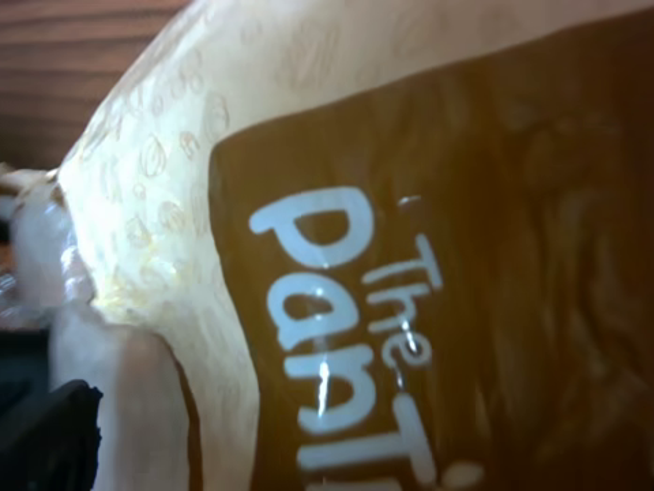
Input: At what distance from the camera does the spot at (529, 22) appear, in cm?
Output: 8.0 centimetres
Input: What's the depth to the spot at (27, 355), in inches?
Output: 5.8 inches
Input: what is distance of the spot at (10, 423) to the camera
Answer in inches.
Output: 2.7 inches
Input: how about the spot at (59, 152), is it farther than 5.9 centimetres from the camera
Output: yes
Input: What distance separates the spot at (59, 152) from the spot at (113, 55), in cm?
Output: 4.1 centimetres
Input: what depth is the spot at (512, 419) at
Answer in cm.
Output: 8.3 centimetres
